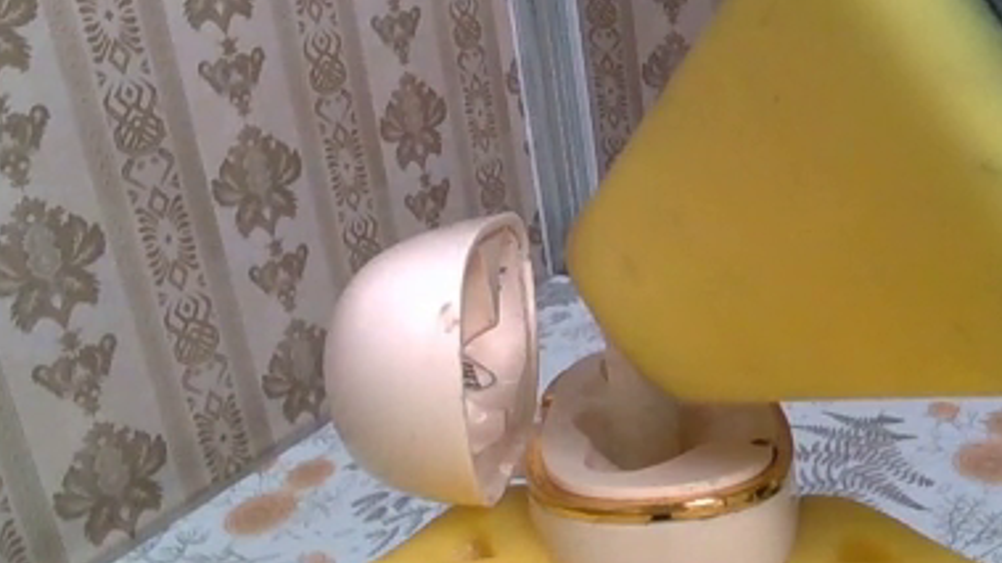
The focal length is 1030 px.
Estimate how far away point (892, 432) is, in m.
0.598
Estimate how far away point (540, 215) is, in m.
0.913
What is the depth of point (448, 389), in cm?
7.5
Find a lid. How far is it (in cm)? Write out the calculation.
Pixel: (434, 323)
Opposite edges: (430, 231), (430, 498)
Apparent size = 498 - 231 = 267 px
Physical size ≈ 2.1 cm
Depth = focal length * physical size / apparent size = 1030 * 2.1 / 267 = 8.1 cm
